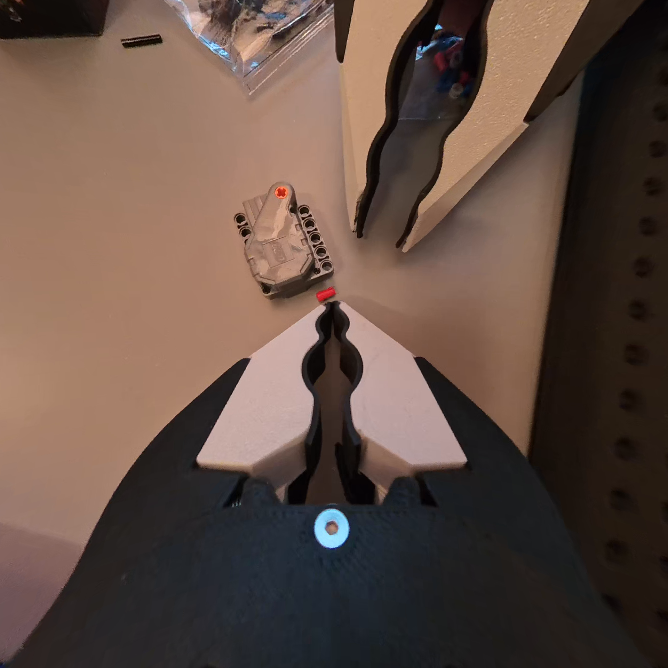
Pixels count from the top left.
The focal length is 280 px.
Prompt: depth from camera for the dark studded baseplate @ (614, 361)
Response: Close to 13.2 cm.

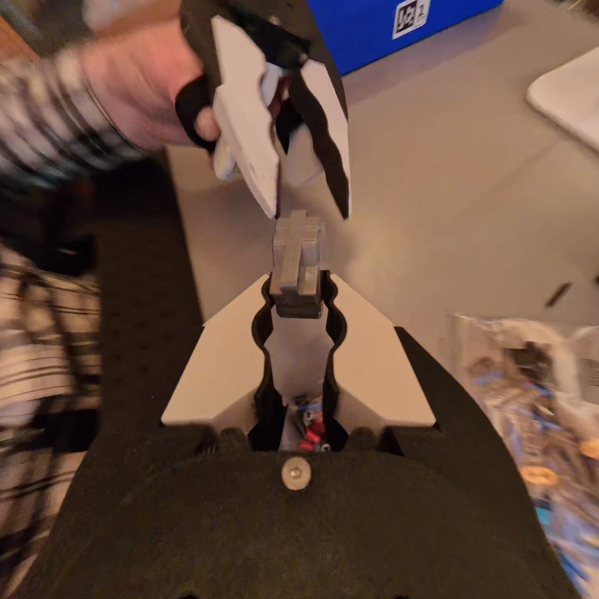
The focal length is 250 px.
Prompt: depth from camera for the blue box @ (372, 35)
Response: Close to 29.0 cm.

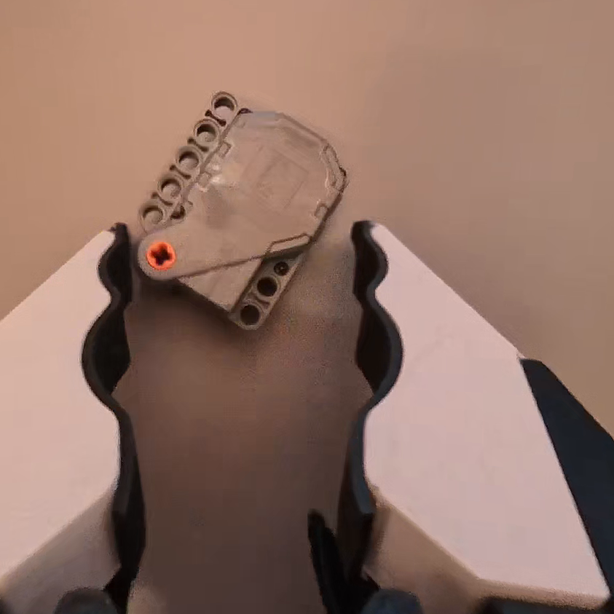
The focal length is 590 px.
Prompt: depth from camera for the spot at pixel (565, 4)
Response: Close to 17.7 cm.

